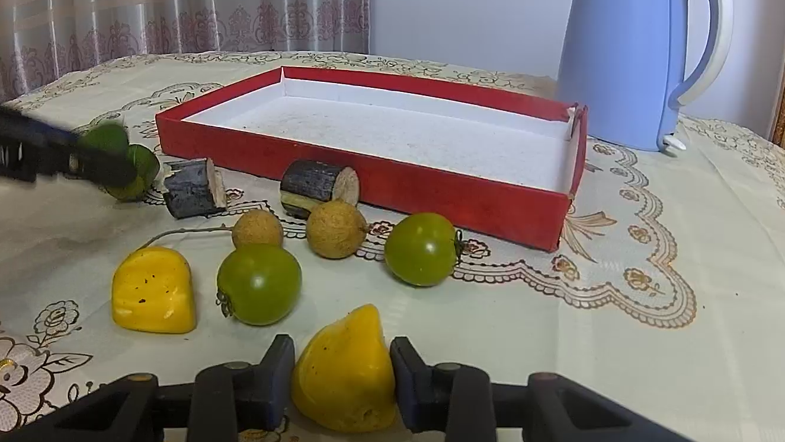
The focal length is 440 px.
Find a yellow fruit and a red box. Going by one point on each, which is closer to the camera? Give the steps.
Yellow fruit: at (342, 378), depth ≈ 12.0 cm
Red box: at (494, 159), depth ≈ 32.2 cm
Compare the depths: 12.0 < 32.2
Closer to the camera: yellow fruit
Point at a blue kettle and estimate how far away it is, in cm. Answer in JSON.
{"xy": [625, 36], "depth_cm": 33.2}
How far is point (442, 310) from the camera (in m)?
0.194
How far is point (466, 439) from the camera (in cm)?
6.6
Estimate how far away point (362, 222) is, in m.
0.221
